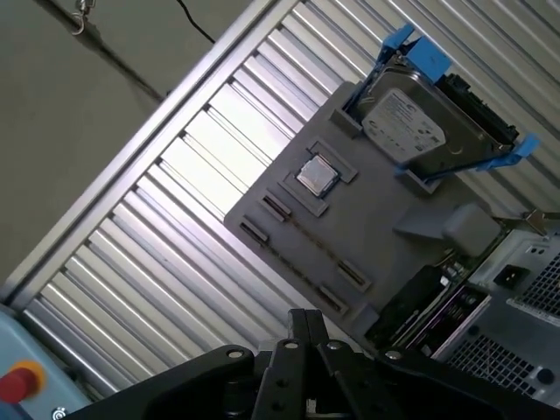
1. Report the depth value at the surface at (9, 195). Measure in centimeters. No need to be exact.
Approx. 106 cm
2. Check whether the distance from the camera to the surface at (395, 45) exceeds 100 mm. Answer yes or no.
Yes
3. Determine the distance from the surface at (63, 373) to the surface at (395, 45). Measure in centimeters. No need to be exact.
Approx. 42 cm
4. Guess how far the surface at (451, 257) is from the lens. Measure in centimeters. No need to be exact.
Approx. 33 cm
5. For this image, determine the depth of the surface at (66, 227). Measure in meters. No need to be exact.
Approx. 0.37 m
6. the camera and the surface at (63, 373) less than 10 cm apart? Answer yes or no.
No
